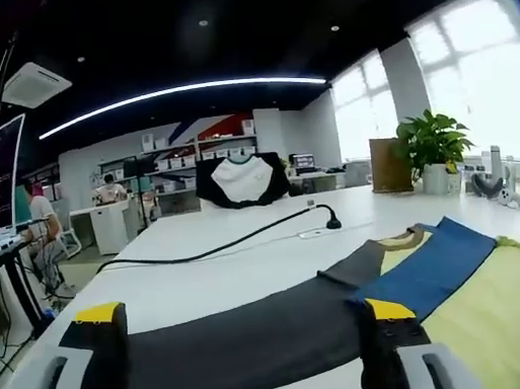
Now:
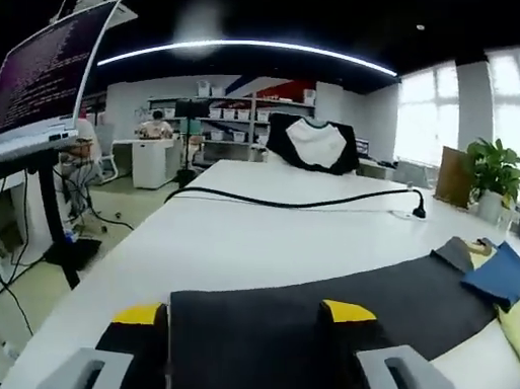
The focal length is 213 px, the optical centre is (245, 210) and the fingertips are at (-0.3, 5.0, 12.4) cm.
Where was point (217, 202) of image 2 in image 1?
[135, 269]
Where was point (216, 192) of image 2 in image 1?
[133, 261]
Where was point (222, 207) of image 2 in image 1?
[141, 272]
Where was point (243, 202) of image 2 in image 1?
[154, 265]
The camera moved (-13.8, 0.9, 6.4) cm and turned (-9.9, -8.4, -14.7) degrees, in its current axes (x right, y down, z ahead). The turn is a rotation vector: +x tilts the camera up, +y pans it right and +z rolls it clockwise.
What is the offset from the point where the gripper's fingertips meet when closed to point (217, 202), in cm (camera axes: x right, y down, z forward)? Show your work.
Match in image 1: (135, 269)
Lens distortion: too large to triangulate
Depth by eye: about 35.2 cm
Right of the camera = (x - centre x) * depth / focal length = (217 - 245) * 35.2 / 213 = -4.6 cm
Down from the camera = (y - centre y) * depth / focal length = (202 - 210) * 35.2 / 213 = -1.3 cm
Offset = (right, down, depth) - fingertips = (-4.6, -1.3, 35.2) - (-0.3, 5.0, 12.4) = (-4.3, -6.3, 22.8) cm
Between the fingers? no
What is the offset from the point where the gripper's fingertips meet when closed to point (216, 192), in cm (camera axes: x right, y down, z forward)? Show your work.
Match in image 1: (133, 261)
Lens distortion: too large to triangulate
Depth by eye: about 36.5 cm
Right of the camera: about -5.1 cm
Down from the camera: about -2.9 cm
Offset = (right, down, depth) - fingertips = (-5.1, -2.9, 36.5) - (-0.3, 5.0, 12.4) = (-4.8, -7.9, 24.1) cm
Between the fingers? no
